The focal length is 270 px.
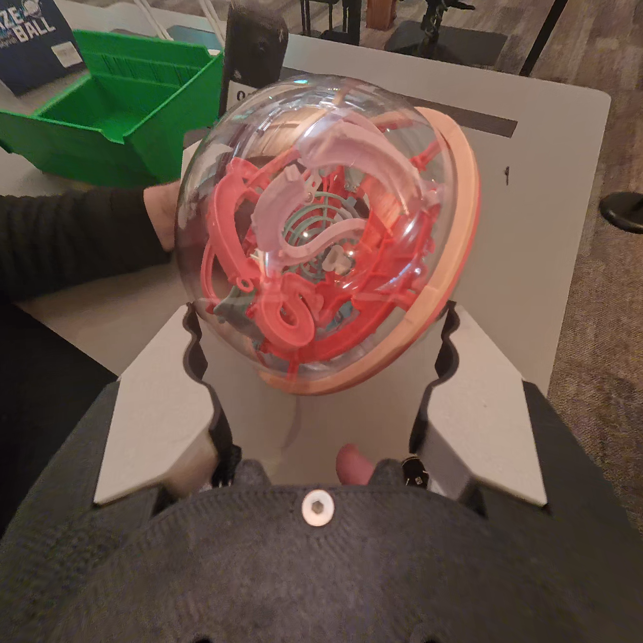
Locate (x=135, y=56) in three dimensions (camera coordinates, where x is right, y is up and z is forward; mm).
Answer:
(-288, 410, 417)

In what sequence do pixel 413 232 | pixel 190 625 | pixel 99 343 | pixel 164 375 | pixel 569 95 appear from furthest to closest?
pixel 569 95
pixel 99 343
pixel 413 232
pixel 164 375
pixel 190 625

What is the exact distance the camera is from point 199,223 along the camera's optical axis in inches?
4.80

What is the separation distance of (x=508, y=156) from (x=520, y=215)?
0.118 meters

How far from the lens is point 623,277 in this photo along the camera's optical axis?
3.569 ft

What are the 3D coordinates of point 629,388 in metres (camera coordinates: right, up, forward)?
(1.027, -0.223, 0.901)

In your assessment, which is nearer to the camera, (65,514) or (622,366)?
(65,514)

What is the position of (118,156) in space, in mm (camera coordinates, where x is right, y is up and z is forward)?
(-243, 197, 322)

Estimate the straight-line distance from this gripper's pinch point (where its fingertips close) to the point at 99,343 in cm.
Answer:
28.2

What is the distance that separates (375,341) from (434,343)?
193 mm

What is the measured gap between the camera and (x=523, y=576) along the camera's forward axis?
42mm

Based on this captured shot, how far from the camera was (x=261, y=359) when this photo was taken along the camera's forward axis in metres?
0.123

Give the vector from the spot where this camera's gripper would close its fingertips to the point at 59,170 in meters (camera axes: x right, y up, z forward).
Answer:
(-0.397, 0.212, 0.255)

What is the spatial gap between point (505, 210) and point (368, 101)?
325 millimetres

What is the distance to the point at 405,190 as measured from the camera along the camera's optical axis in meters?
0.106

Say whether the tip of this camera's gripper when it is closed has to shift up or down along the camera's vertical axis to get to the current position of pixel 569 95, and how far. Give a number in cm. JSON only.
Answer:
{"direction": "up", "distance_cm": 36.6}

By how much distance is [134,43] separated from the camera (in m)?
0.402

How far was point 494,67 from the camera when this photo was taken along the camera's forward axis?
1.860 metres

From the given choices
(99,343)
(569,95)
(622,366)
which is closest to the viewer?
(99,343)

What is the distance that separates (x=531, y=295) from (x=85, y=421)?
0.368 m

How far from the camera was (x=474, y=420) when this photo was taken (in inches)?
2.77

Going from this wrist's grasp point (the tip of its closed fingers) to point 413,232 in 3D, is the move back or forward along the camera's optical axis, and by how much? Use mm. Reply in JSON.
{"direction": "back", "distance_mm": 48}

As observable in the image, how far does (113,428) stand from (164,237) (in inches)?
11.36

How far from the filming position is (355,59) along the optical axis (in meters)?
0.549

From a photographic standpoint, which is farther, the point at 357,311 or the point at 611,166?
the point at 611,166

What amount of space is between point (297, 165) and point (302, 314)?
6.0 centimetres

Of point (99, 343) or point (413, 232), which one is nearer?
point (413, 232)
